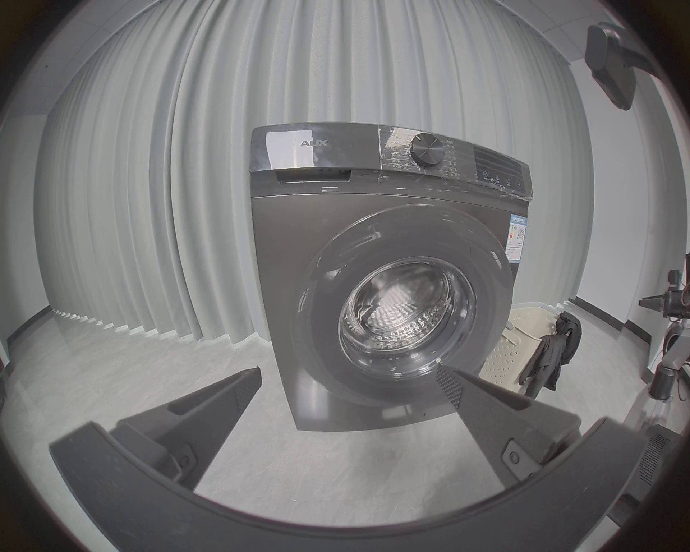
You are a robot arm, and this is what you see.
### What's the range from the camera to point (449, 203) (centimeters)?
29.4

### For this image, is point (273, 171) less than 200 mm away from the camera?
No

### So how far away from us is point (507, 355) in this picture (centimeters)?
53.7

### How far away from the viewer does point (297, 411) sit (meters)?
0.465

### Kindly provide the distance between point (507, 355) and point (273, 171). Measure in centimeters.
91.0

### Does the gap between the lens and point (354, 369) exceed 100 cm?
No

